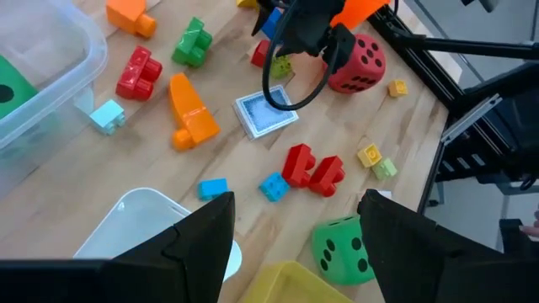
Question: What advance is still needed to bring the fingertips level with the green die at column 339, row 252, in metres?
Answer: About 0.200 m

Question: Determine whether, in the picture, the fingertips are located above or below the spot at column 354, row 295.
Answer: Above

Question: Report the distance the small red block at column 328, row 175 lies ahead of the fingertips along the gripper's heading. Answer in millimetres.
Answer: About 298 mm

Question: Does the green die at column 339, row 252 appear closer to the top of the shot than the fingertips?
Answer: No

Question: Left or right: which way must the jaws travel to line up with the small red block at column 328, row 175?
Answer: Right

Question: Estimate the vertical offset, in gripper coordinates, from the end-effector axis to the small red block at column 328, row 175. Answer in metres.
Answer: Down 0.124 m

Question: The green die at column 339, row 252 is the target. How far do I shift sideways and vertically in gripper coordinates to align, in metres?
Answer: Right 0.080 m, down 0.193 m

